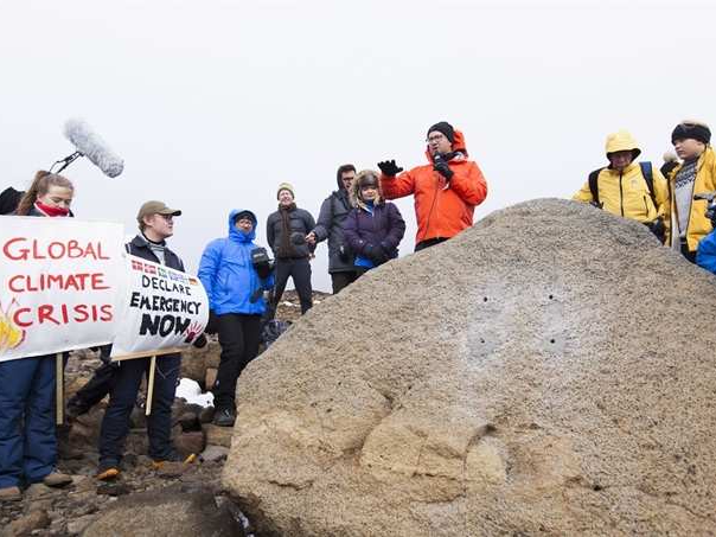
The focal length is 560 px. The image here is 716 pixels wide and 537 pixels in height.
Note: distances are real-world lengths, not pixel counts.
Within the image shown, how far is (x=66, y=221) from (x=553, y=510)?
380 cm

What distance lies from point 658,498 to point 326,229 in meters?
4.96

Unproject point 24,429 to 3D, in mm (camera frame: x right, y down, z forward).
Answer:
(-2657, 1283, 4484)

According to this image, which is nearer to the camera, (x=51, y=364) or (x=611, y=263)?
(x=611, y=263)

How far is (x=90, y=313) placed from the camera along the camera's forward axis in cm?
428

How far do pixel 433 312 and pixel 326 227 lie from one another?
369 centimetres

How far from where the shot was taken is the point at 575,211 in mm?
3746

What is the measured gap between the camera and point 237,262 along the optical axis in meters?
5.75

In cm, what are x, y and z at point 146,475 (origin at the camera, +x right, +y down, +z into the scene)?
(-169, 166, 450)

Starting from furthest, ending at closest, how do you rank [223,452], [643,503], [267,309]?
[267,309], [223,452], [643,503]

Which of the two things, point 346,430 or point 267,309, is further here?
point 267,309

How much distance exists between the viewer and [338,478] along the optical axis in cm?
277

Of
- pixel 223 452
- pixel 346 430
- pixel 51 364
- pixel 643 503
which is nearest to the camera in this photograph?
pixel 643 503

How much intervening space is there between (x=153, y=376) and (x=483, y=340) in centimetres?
285

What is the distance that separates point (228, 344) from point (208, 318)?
1.86 feet

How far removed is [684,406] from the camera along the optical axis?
2652mm

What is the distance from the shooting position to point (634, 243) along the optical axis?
3.47 m

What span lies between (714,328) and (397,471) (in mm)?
1804

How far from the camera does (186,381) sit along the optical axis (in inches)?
281

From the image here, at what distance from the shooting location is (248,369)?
135 inches

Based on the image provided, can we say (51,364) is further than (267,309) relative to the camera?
No

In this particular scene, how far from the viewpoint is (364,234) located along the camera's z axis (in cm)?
606

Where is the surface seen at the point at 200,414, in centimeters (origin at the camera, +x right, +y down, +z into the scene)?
(-160, 148, 572)
